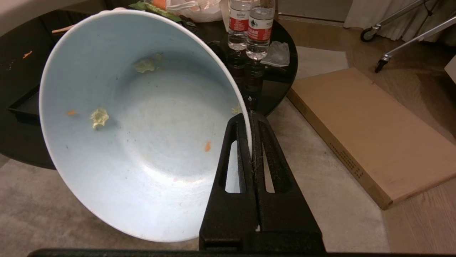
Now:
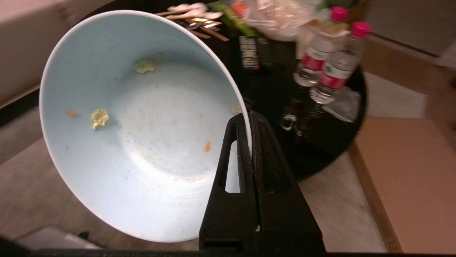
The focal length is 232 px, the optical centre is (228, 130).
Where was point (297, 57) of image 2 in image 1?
[226, 30]
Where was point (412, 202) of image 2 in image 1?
[361, 133]
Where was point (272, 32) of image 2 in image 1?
[197, 13]
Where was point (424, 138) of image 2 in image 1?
[354, 82]
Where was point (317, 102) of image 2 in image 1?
[254, 58]
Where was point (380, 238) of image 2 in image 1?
[347, 172]
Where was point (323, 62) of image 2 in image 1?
[247, 20]
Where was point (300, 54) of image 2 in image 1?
[228, 26]
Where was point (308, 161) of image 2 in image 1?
[261, 103]
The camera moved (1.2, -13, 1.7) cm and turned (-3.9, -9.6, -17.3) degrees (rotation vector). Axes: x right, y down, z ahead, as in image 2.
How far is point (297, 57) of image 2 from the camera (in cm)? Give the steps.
In image 1: (226, 30)
Lens distortion: small
With the camera's turn undone = (226, 30) rotated by (3.9, 9.6, 17.3) degrees = (299, 18)
Parallax in y = 18 - 57 = -39 px
Pixels from centre = 18 - 130 = -112 px
Depth = (focal length × move down - pixels from centre × move ahead) / parallax = (232 × (-13) - (-112) × 1.7) / (-39) = (-3016 - (-190.4)) / (-39) = -2825.6 / (-39) = 72.5 cm
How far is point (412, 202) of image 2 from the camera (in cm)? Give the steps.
In image 1: (361, 133)
Lens distortion: small
With the camera's turn undone = (361, 133) rotated by (3.9, 9.6, 17.3) degrees = (412, 167)
Parallax in y = 167 - 202 = -35 px
Pixels from centre = 167 - 130 = 37 px
Depth = (focal length × move down - pixels from centre × move ahead) / parallax = (232 × (-13) - 37 × 1.7) / (-35) = (-3016 - 62.9) / (-35) = -3078.9 / (-35) = 88.0 cm
